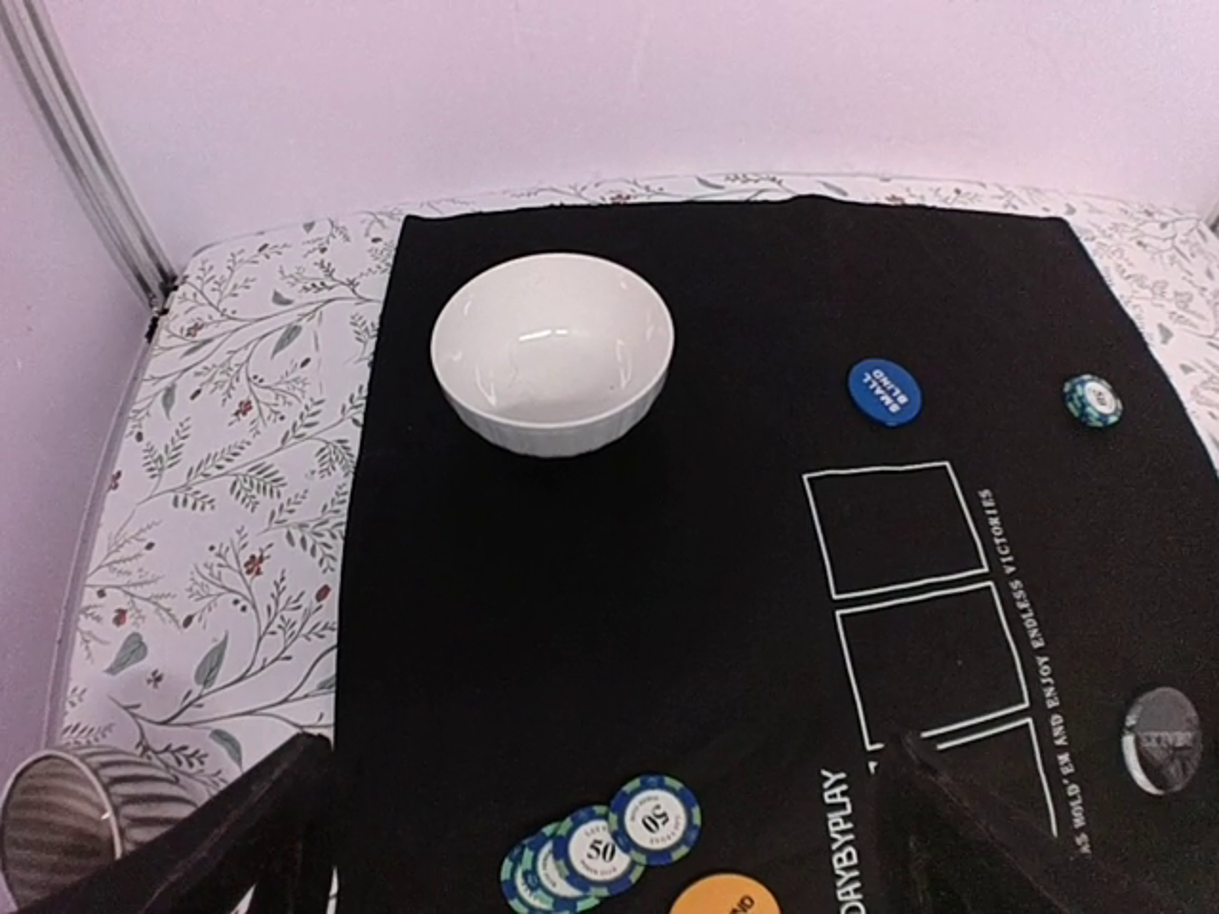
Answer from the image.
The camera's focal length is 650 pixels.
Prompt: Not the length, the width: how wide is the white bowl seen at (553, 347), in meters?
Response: That'd be about 0.117 meters.

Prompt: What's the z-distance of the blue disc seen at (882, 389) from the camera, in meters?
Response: Around 0.370 meters.

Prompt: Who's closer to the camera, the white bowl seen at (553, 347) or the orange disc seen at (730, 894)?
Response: Going with the orange disc.

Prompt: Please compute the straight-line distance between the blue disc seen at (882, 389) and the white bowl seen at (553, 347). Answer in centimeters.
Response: Just about 19.9 centimeters.

